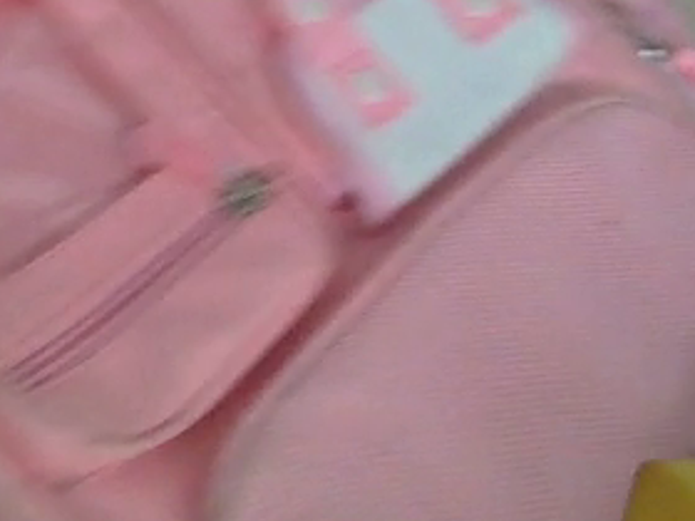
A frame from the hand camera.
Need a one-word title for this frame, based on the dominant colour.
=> Pink
Relative to the camera, is the pink backpack at pixel (229, 167) farther off than point (130, 499)? Return a boolean.
=> true
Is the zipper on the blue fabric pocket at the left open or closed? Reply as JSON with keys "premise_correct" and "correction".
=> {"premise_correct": false, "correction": "The fabric pocket at the left is pink, not blue."}
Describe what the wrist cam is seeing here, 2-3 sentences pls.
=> A blurry close-up of a pink fabric item, likely a bag, with a zippered section on the left and a finely ribbed panel on the right. A white piece with pink square shapes sits near the top. A bit of something yellow pokes in at the bottom right corner.
